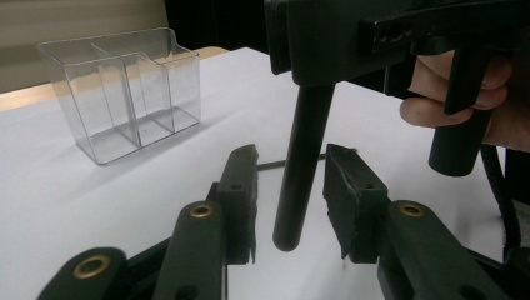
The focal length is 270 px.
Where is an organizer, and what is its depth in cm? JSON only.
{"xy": [124, 75], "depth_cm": 23.3}
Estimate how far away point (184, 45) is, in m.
1.371
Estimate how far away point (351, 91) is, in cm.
46.7
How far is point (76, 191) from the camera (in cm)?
23.2
